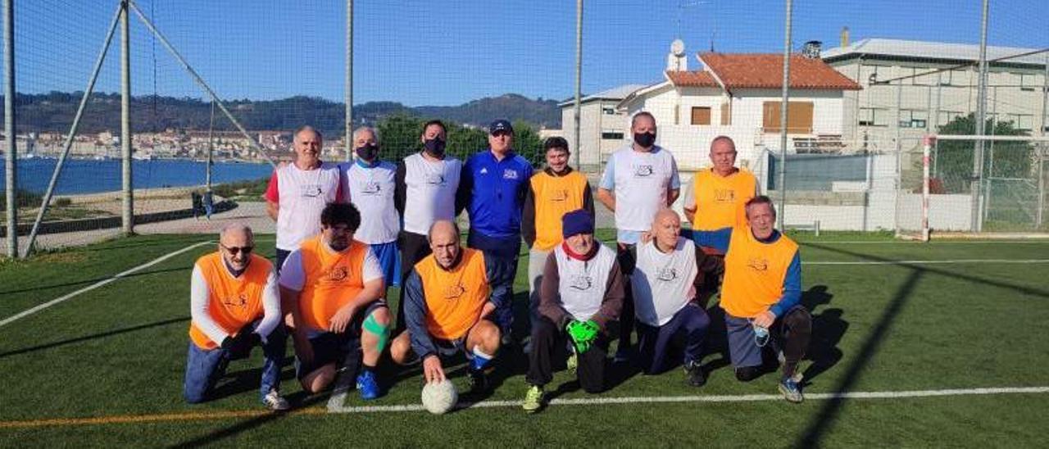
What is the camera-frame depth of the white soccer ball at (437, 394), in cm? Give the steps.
Edges: (420, 396), (458, 396)
True span across the line of sight ≈ 22.6 cm
Span in pixels = 458 - 420 = 38 px
Focal length ≈ 770 px
Distance = focal length * true span / span in pixels = 770 * 22.6 / 38 = 457.9 cm
